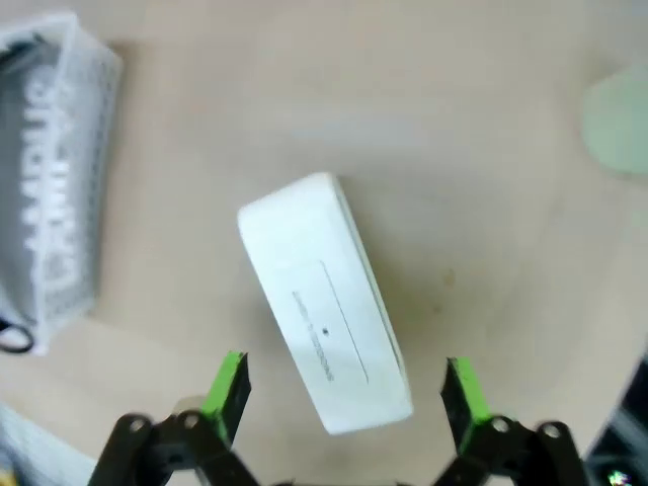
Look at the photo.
Operator: What depth would a depth sensor at the camera report for point (164,220) (centimetres)?
Robot: Roughly 23.7 centimetres.
Operator: how much further is point (553,395) than point (290,325) from the cam
In centimetres, please.
Robot: It's 7.4 centimetres farther away.
Operator: Work out how far point (330,109) is from the camera's viewpoint. In centimetres, please.
Robot: 21.8 centimetres from the camera.
Operator: distance from camera to point (486,65) (centimetres)?
Robot: It's 20.5 centimetres away.
Operator: Out of point (289,455) and point (463,53), which one is the farther away?
Robot: Point (289,455), I'd say.
Operator: I'd like to know the distance between point (290,325) and point (463,53). In centimetres, please.
Robot: Looks like 20.0 centimetres.
Operator: How far is point (330,109) away from point (553,395) (centimetres)?
Robot: Best guess: 27.8 centimetres.
